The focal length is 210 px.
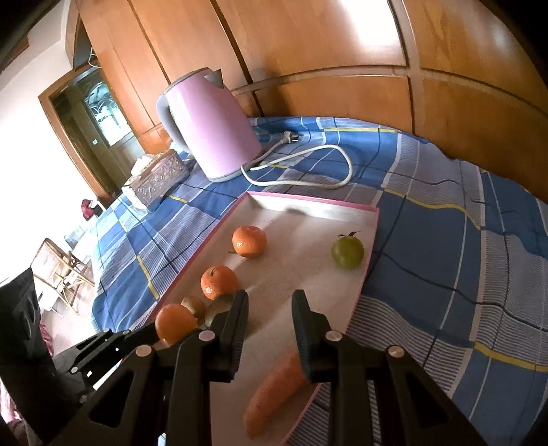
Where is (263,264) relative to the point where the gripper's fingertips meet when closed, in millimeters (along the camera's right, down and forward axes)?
(-7, -7, 114)

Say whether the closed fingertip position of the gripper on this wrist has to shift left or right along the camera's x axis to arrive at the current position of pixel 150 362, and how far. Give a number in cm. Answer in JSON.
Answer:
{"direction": "left", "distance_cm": 4.5}

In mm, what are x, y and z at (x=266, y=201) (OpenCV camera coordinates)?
(-3, -54, 300)

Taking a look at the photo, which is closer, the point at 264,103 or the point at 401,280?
the point at 401,280

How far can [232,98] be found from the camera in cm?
34.7

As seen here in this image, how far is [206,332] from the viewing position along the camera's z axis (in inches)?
3.15

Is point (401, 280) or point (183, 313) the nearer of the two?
point (183, 313)

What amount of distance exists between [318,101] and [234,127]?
19.0 centimetres

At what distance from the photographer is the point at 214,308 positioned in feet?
0.667

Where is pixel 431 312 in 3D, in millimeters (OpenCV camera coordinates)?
(152, 68, 146)

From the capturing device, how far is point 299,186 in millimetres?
323

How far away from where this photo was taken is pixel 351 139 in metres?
0.368

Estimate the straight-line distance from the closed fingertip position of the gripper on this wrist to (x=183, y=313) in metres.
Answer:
0.072

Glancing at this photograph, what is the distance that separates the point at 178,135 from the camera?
0.434 meters

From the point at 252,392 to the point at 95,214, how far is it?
7.759 ft

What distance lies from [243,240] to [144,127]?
4.072ft

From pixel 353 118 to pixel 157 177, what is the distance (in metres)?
0.488

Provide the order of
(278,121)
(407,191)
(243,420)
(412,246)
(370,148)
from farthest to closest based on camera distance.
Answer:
(278,121) → (370,148) → (407,191) → (412,246) → (243,420)

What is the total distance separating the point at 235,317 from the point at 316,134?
45.0cm

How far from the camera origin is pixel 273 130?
1.581 ft

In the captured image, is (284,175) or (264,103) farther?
(264,103)

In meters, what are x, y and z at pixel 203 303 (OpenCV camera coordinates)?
(-0.072, 0.071, 0.218)

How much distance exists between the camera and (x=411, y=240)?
20.1 centimetres

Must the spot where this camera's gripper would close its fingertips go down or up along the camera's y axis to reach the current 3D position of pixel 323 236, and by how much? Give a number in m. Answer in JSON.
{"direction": "up", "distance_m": 0.040}

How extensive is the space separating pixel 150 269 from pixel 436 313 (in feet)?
1.299

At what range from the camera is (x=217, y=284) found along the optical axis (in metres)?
0.206

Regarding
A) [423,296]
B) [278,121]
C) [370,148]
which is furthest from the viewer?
[278,121]
